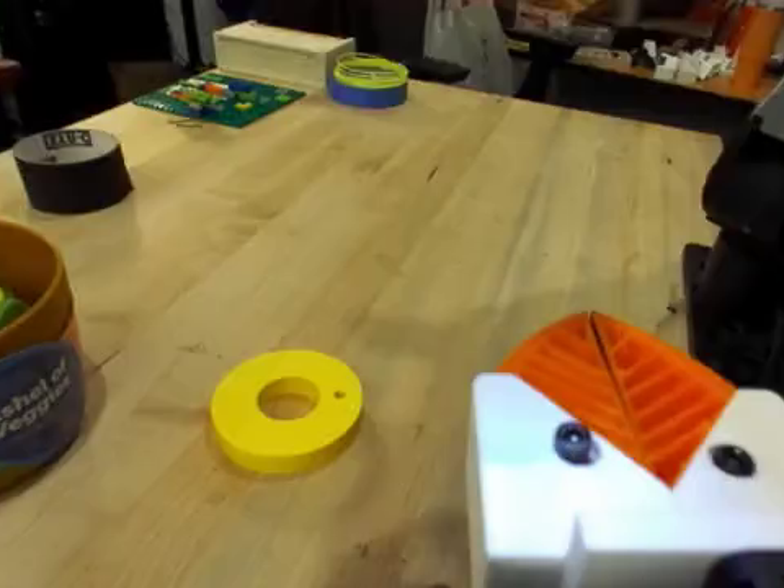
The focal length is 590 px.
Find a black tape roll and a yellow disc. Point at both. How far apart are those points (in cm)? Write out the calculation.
Black tape roll: at (71, 157), depth ~ 52.8 cm
Yellow disc: at (275, 446), depth ~ 32.8 cm
Offset across the image ~ 31.6 cm
Depth offset = 52.8 - 32.8 = 20.0 cm
Total distance = sqrt(offset across the image**2 + depth offset**2) = sqrt(31.6**2 + 20.0**2) = 37.4 cm
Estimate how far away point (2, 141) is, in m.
2.319
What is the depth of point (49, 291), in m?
0.286
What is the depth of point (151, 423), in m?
0.353
